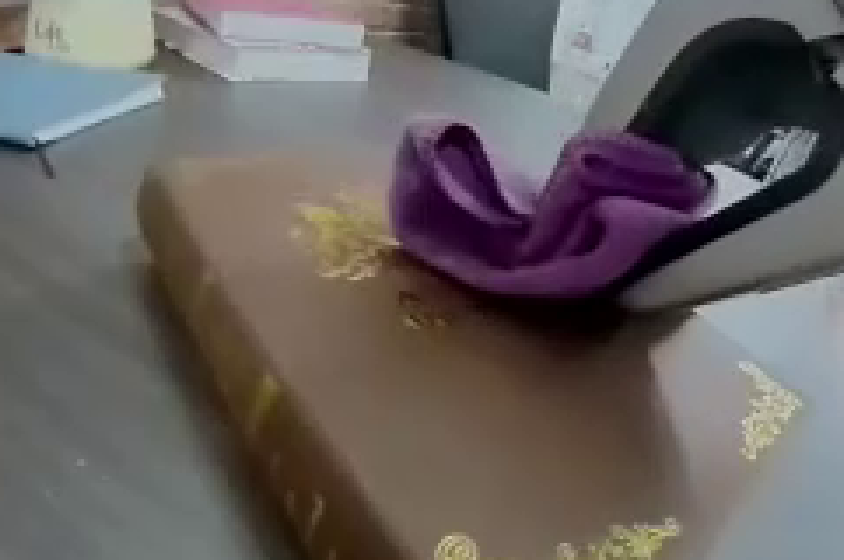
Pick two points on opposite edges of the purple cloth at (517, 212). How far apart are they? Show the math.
Actual size ≈ 9.0 cm
Opposite edges: (389, 204), (690, 223)
Size in pixels = √((690 − 389)² + (223 − 204)²) = 302 px
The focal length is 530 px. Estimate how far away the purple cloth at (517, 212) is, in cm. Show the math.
Distance from the camera = focal length × actual size ÷ size in pixels = 530 × 9.0 ÷ 302 = 15.8 cm
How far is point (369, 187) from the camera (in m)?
0.206
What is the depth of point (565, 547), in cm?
11.6
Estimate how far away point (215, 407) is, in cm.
15.8
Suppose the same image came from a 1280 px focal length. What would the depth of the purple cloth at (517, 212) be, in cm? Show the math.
Distance from the camera = focal length × actual size ÷ size in pixels = 1280 × 9.0 ÷ 302 = 38.1 cm
